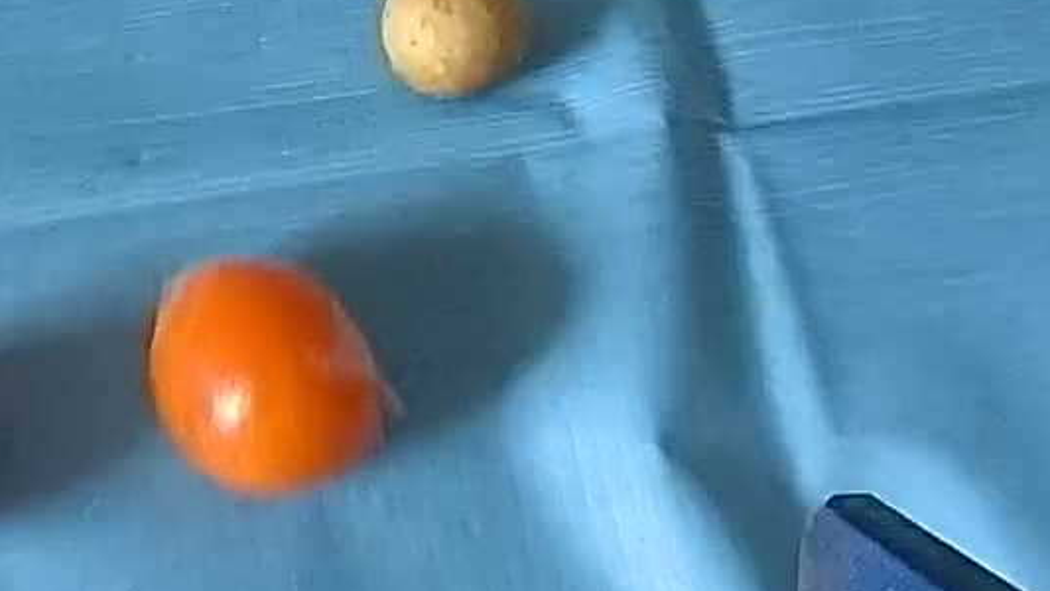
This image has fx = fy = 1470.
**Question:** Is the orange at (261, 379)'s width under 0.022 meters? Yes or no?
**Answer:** No

